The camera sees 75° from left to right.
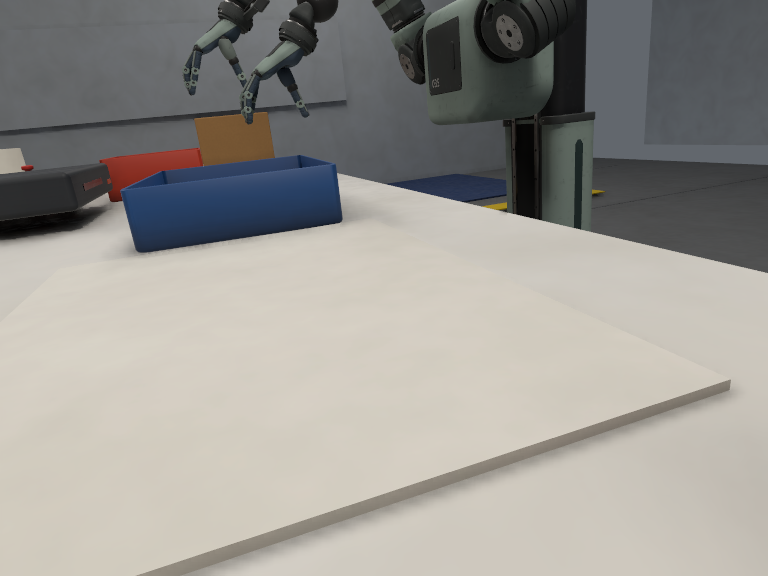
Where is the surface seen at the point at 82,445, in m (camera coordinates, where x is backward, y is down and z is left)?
(-0.165, 0.052, 0.099)

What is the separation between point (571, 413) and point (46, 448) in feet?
0.556

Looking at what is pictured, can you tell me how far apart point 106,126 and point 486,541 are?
7029mm

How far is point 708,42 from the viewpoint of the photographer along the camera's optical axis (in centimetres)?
783.5

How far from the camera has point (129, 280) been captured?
1.200 feet

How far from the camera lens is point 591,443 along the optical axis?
0.482 feet

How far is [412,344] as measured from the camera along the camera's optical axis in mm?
214

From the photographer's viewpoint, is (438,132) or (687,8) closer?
(438,132)

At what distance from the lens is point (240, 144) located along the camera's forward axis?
1.576m

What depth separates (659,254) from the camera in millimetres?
312

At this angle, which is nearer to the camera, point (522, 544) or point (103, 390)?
point (522, 544)

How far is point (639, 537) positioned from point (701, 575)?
1.3 cm

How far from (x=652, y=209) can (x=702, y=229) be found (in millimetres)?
762

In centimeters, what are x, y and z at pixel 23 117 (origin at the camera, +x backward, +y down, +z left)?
(-565.5, -191.0, 403.8)

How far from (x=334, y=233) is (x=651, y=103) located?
407.64 inches

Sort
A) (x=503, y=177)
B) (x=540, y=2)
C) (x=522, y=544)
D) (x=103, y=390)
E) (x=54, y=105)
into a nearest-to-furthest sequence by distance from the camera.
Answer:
(x=522, y=544), (x=103, y=390), (x=540, y=2), (x=54, y=105), (x=503, y=177)

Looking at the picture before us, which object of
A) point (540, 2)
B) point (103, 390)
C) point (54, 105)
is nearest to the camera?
point (103, 390)

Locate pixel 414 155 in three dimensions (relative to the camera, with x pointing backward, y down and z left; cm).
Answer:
(-735.3, -193.0, -44.4)

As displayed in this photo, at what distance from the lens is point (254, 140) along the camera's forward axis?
1.586m

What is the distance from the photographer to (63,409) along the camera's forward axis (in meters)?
0.190

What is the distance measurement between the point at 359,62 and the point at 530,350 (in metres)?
7.238

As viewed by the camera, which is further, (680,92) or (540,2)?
(680,92)

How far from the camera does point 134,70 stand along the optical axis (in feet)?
19.309
